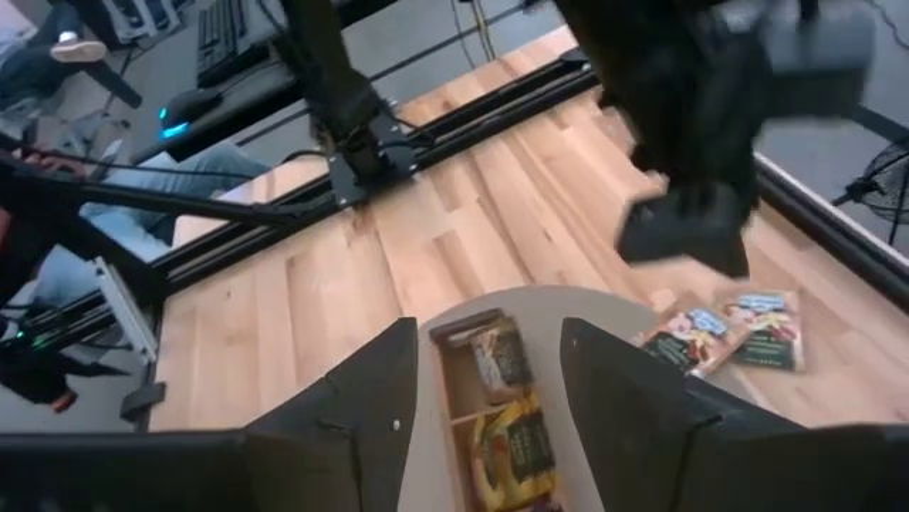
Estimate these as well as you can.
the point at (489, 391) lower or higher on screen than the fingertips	lower
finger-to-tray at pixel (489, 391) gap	28.2 centimeters
